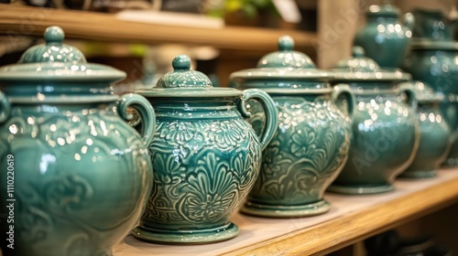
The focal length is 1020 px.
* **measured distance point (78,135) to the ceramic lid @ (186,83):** 235 mm
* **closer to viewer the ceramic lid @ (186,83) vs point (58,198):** point (58,198)
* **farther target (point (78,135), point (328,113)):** point (328,113)
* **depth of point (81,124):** 1153 mm
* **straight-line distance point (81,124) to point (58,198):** 89 mm
